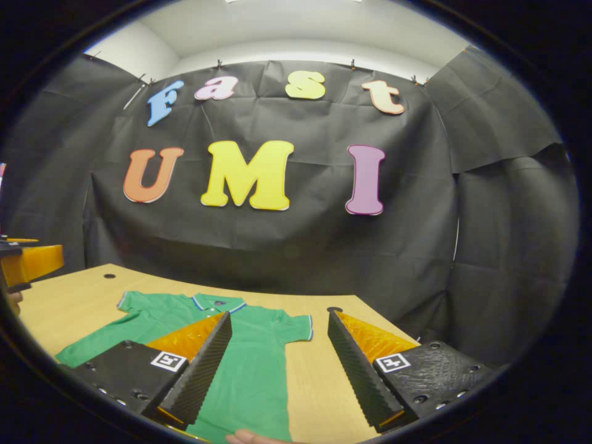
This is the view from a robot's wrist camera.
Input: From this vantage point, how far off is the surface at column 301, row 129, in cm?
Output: The camera is 76.0 cm from the surface at column 301, row 129.
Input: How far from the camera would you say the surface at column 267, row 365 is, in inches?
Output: 11.5 in or so.
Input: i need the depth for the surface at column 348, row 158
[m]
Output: 0.731 m.
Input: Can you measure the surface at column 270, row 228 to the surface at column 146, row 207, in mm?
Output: Roughly 566 mm.
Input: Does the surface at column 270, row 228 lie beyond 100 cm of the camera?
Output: no
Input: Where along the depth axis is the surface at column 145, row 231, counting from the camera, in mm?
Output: 670 mm.
